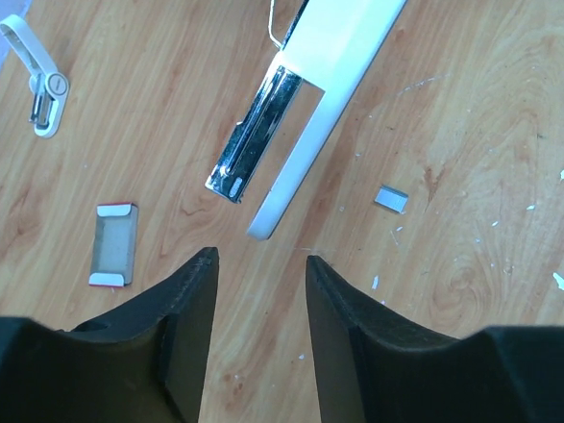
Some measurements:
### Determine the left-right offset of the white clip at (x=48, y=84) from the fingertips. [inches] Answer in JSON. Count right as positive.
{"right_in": -8.7}

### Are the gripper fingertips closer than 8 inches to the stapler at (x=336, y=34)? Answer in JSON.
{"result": true}

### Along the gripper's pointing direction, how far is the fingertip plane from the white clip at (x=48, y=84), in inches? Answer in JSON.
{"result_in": 10.0}

